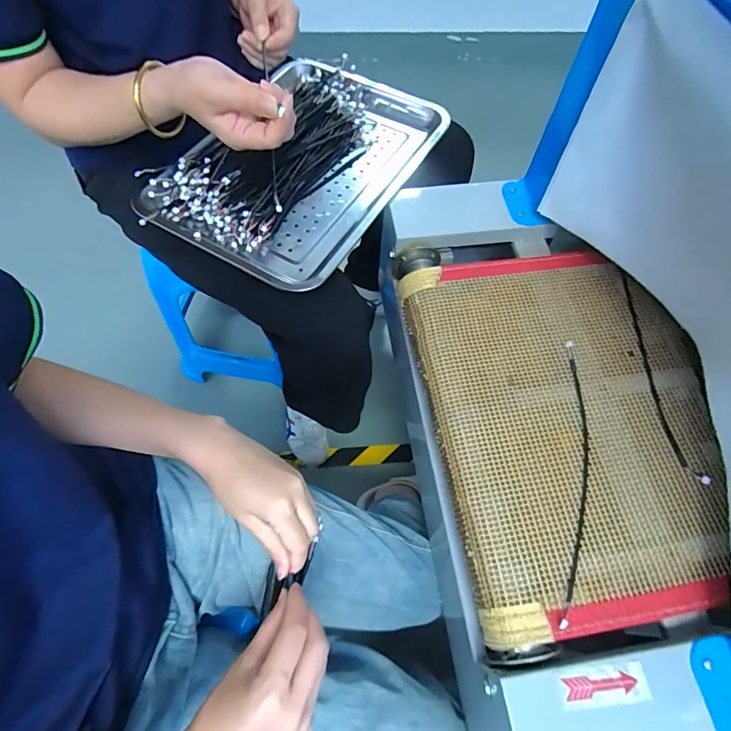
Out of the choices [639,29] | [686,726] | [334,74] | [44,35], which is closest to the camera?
[686,726]

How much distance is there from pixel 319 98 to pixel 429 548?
2.117 ft

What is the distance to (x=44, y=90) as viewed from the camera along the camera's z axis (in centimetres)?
47.4

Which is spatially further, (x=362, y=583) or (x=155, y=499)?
(x=362, y=583)

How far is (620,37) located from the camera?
15.11 inches

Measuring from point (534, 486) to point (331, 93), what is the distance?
598mm

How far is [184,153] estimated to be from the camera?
0.565 metres

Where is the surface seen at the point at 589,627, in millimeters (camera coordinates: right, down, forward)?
(188, 220, 361)

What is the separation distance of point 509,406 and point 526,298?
0.450 ft

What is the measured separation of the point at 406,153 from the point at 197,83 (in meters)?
0.327

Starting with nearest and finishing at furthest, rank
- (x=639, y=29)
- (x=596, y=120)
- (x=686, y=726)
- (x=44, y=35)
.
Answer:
(x=686, y=726) < (x=639, y=29) < (x=596, y=120) < (x=44, y=35)

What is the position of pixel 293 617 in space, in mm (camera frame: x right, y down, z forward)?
(-50, 174, 297)

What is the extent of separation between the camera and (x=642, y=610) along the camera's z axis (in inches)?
14.55

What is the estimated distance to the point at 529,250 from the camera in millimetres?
570

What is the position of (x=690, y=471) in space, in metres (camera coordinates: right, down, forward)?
(0.321, 0.104, 0.424)

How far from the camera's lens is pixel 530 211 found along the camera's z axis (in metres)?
0.547

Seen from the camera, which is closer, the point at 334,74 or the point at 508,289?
the point at 508,289

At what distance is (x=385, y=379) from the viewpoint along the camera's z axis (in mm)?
1120

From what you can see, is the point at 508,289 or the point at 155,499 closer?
the point at 155,499

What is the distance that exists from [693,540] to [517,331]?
25.9 centimetres

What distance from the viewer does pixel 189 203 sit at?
554mm

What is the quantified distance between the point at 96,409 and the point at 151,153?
38.2cm

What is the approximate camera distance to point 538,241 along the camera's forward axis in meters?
0.562
